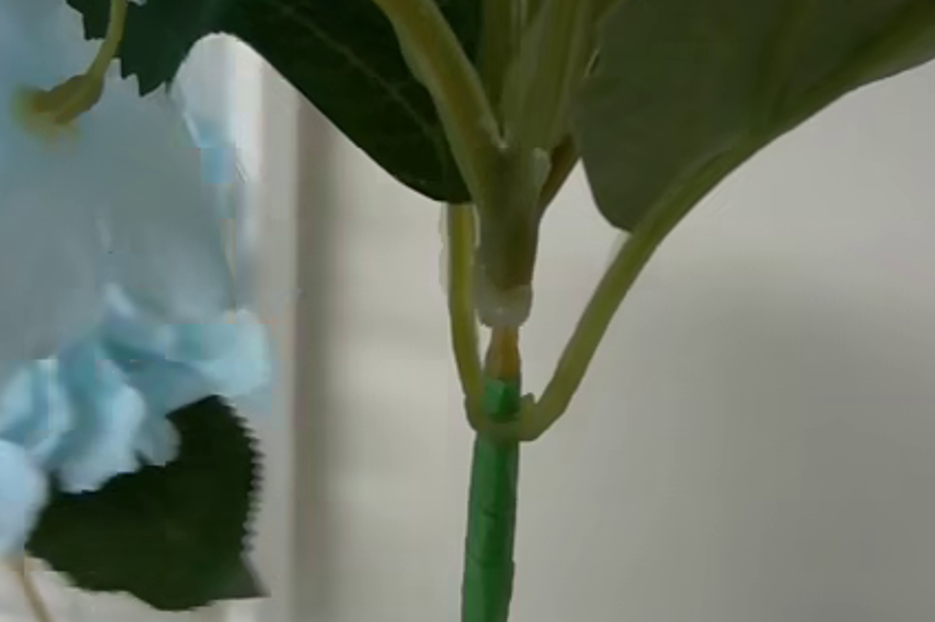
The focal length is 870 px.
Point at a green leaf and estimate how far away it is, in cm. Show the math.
Position in the image: (190, 528)
Endpoints: (87, 588), (257, 470)
Apparent size = √((257 − 87)² + (588 − 470)²) = 207 px
Physical size ≈ 5.6 cm
Depth = focal length × physical size ÷ apparent size = 870 × 5.6 ÷ 207 = 23.5 cm
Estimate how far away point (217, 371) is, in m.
0.261
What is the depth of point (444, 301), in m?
0.311
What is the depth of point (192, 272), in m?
0.256
